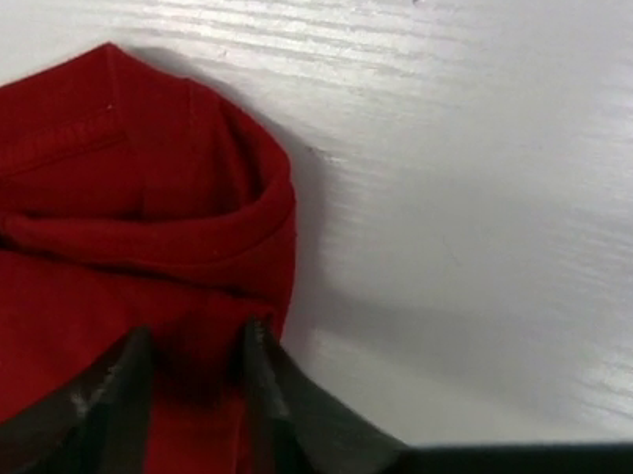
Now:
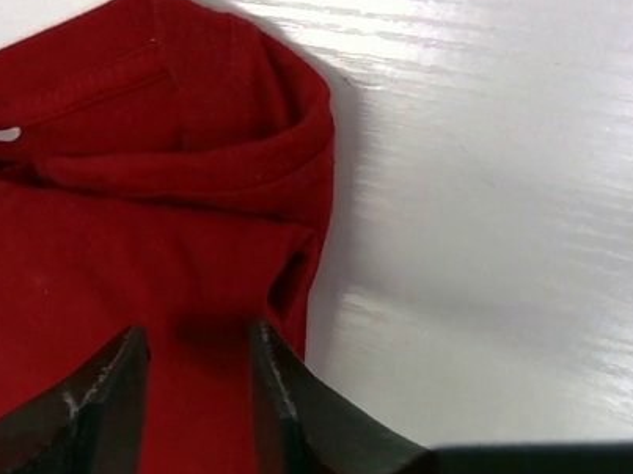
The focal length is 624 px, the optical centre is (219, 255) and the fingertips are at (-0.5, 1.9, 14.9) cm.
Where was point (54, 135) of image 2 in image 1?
[15, 191]
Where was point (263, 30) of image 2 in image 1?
[223, 97]
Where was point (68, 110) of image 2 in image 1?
[29, 167]
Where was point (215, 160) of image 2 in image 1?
[174, 231]
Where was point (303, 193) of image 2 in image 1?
[263, 268]
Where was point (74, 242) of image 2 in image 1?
[29, 307]
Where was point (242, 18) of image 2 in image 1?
[202, 84]
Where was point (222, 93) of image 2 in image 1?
[180, 160]
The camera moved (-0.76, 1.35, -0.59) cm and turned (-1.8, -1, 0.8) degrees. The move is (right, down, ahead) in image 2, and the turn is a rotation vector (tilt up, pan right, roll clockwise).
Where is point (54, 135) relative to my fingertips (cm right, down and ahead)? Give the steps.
In image 1: (15, 191)
Lens distortion: small
Corrected for the turn = (15, 191) rotated by (1.8, 1, -0.8) degrees = (25, 174)
Parallax in y = 174 - 135 = 39 px
Pixels from centre = 174 - 255 = -81 px
Depth = (focal length × move down - pixels from centre × move ahead) / parallax = (624 × 1.35 - (-81) × (-0.59)) / 39 = (842.4 - 47.79) / 39 = 794.61 / 39 = 20.4 cm
Right of the camera = (x - centre x) × depth / focal length = (54 - 219) × 20.4 / 624 = -5.4 cm
Down from the camera = (y - centre y) × depth / focal length = (135 - 255) × 20.4 / 624 = -3.9 cm
Offset = (right, down, depth) - fingertips = (-5.4, -3.9, 20.4) - (-0.5, 1.9, 14.9) = (-4.9, -5.8, 5.5) cm
Between the fingers? no
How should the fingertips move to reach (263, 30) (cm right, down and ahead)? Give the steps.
In image 1: (223, 97)
Lens distortion: small
Corrected for the turn = (223, 97) rotated by (1.8, 1, -0.8) degrees = (232, 76)
Parallax in y = 76 - 30 = 46 px
Pixels from centre = 76 - 255 = -179 px
Depth = (focal length × move down - pixels from centre × move ahead) / parallax = (624 × 1.35 - (-179) × (-0.59)) / 46 = (842.4 - 105.61) / 46 = 736.79 / 46 = 16.0 cm
Right of the camera = (x - centre x) × depth / focal length = (263 - 219) × 16.0 / 624 = 1.1 cm
Down from the camera = (y - centre y) × depth / focal length = (30 - 255) × 16.0 / 624 = -5.8 cm
Offset = (right, down, depth) - fingertips = (1.1, -5.8, 16.0) - (-0.5, 1.9, 14.9) = (1.6, -7.7, 1.1) cm
Between the fingers? no
